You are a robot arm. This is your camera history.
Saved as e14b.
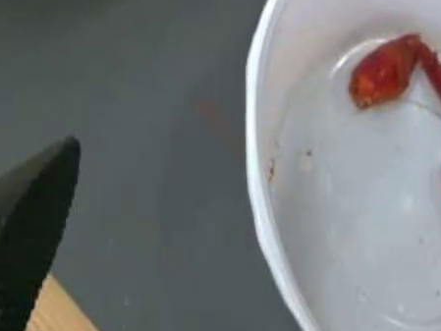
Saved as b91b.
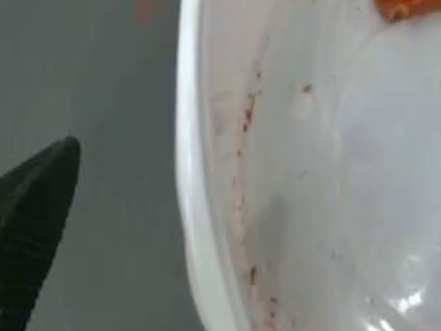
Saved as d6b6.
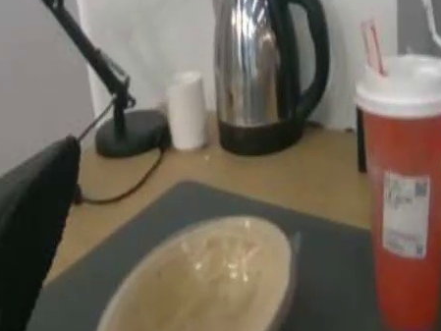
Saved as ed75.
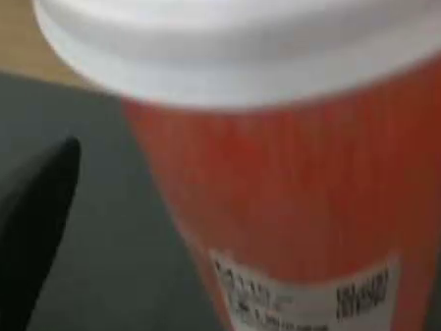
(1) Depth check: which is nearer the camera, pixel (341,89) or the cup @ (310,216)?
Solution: pixel (341,89)
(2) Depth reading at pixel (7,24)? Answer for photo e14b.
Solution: 32.6 cm
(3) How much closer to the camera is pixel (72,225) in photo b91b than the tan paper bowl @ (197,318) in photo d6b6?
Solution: 28.3 cm
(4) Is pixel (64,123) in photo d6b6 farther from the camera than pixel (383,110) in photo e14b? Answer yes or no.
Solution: yes
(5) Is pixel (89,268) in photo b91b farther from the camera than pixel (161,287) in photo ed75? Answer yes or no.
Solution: no
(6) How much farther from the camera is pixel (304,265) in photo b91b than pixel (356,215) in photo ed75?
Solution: 11.2 cm
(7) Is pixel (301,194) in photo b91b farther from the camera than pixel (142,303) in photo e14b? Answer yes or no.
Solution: no
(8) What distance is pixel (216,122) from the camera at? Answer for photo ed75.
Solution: 7.0 cm
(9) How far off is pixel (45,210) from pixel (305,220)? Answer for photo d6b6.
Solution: 55.4 cm
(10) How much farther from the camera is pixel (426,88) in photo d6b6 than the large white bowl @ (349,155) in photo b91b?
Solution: 17.5 cm
